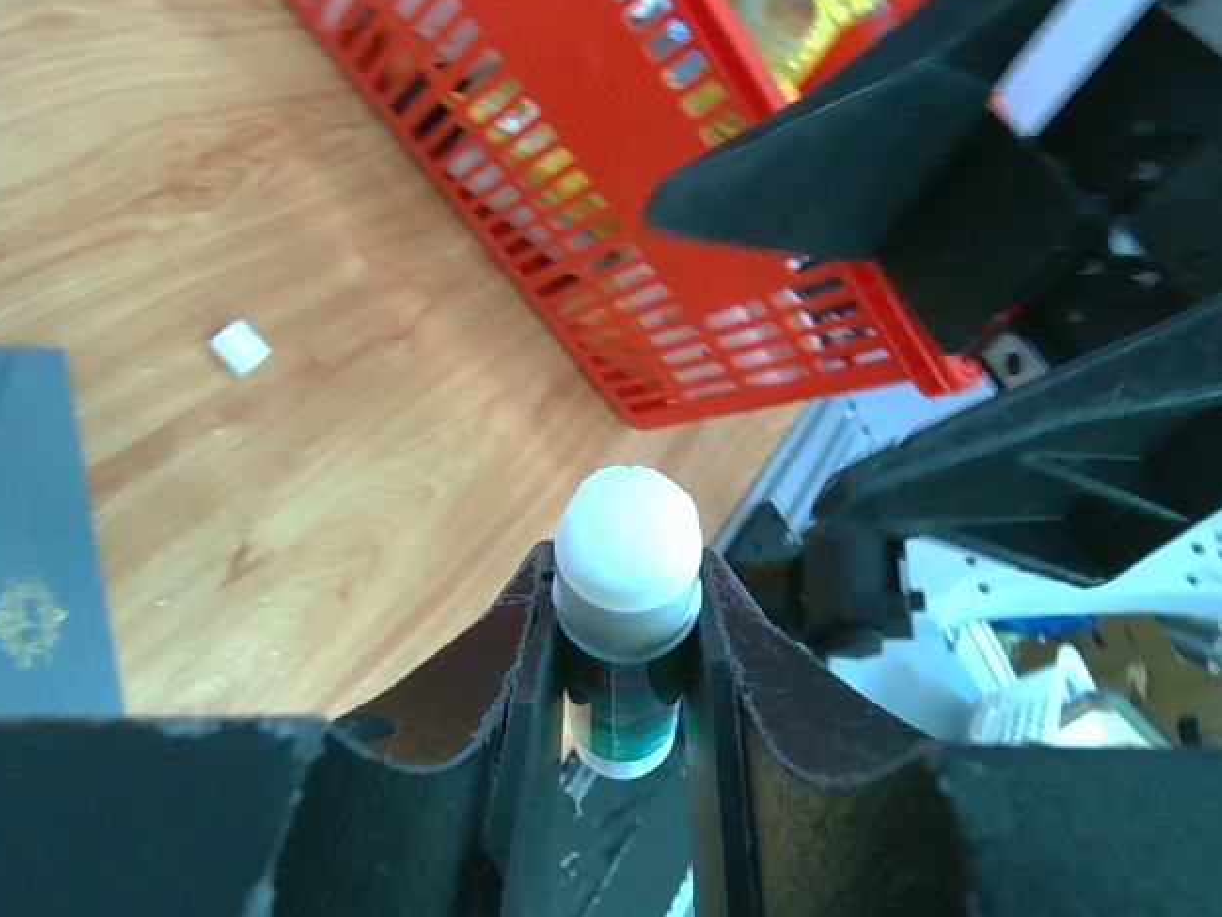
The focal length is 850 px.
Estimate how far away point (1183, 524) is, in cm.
16.8
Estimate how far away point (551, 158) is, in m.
0.470
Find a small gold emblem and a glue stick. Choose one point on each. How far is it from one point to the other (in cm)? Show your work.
Small gold emblem: pixel (26, 622), depth ~ 32.4 cm
Glue stick: pixel (628, 571), depth ~ 9.5 cm
Difference in the image plane ~ 23.9 cm
Depth difference = 32.4 - 9.5 = 22.9 cm
Distance = sqrt(difference in the image plane**2 + depth difference**2) = sqrt(23.9**2 + 22.9**2) = 33.1 cm
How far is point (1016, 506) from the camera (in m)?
0.164
